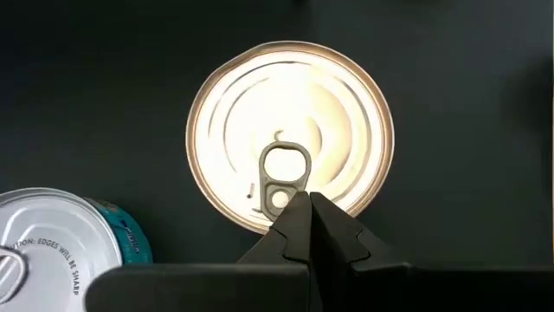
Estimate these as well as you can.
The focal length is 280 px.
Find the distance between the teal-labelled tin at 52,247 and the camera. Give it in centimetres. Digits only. 11.6
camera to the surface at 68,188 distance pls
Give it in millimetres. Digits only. 157
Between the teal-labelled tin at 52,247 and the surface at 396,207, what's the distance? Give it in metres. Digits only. 0.163
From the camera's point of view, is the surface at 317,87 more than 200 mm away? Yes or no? No
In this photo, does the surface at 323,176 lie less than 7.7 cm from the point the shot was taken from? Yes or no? No
